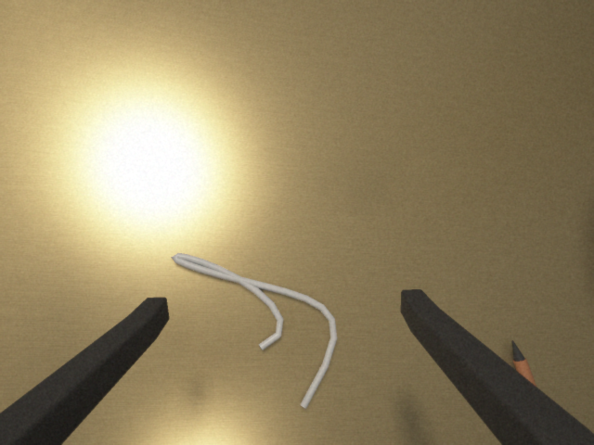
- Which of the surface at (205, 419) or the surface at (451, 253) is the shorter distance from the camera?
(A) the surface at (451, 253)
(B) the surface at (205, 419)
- (B) the surface at (205, 419)
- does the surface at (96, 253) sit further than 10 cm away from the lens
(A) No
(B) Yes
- (B) Yes
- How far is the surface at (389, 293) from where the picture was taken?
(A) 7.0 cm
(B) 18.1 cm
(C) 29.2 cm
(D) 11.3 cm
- (C) 29.2 cm
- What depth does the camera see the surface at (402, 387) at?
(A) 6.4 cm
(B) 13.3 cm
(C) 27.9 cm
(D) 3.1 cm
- (C) 27.9 cm
